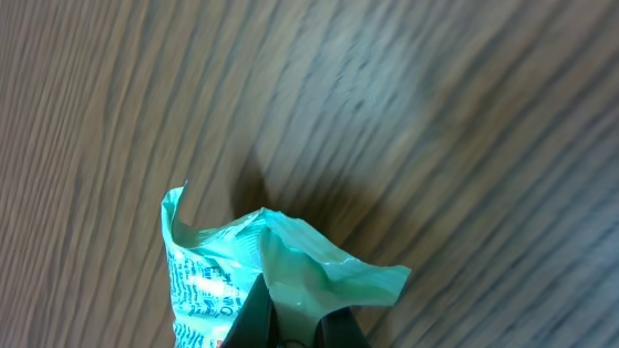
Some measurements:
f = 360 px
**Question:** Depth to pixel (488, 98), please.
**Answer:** 0.111 m.

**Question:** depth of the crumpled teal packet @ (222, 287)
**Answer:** 0.107 m.

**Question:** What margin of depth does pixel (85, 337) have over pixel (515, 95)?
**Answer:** 0.082 m.

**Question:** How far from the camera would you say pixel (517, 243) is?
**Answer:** 0.117 m.

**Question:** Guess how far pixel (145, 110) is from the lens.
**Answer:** 0.152 m.

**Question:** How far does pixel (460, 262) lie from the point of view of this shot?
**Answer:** 0.123 m.

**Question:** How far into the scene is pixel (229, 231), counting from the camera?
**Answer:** 0.106 m.

